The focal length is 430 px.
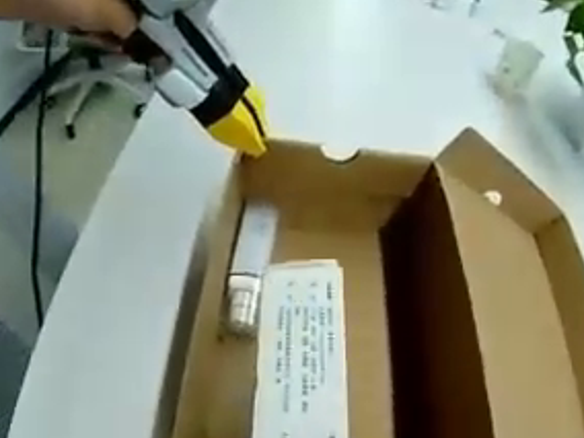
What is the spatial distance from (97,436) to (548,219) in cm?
41.8

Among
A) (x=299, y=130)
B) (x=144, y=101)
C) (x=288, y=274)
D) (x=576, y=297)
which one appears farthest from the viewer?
(x=144, y=101)

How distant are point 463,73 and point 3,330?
28.58 inches

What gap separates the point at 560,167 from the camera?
1.671 feet

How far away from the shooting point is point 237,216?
0.345 m

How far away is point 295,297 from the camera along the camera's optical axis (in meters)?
0.135

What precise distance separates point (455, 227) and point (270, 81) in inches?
14.65

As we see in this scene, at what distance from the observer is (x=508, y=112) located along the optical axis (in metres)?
0.592

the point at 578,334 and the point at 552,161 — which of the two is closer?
the point at 578,334

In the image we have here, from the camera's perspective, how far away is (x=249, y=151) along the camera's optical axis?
1.044 feet

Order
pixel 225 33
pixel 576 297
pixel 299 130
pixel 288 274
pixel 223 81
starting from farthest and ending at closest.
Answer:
pixel 225 33
pixel 299 130
pixel 576 297
pixel 223 81
pixel 288 274

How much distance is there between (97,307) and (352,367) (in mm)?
199

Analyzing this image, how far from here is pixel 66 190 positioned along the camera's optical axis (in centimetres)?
151.5

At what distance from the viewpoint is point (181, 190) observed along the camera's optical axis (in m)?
0.409

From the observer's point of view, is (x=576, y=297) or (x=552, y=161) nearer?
(x=576, y=297)

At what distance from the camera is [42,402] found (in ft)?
0.823

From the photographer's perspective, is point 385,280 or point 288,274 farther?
point 385,280

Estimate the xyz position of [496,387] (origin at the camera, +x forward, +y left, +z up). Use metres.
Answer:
(0.202, -0.109, -0.089)

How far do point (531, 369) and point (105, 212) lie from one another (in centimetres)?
37.2

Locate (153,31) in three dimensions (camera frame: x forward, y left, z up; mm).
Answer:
(248, 87, 119)

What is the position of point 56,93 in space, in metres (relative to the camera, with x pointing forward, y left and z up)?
(1.921, 1.193, 0.652)

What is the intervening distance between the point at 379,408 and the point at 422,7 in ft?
3.104

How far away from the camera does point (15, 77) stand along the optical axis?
170.0cm
